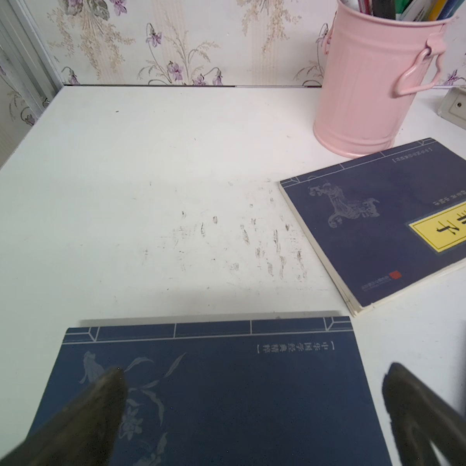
The axial distance from the jaws to the book near (230, 403) is 1.1 inches.
The sideways and vertical offset from the gripper's axis to the book near (230, 403) is 0.6 inches to the left and 2.3 inches down.
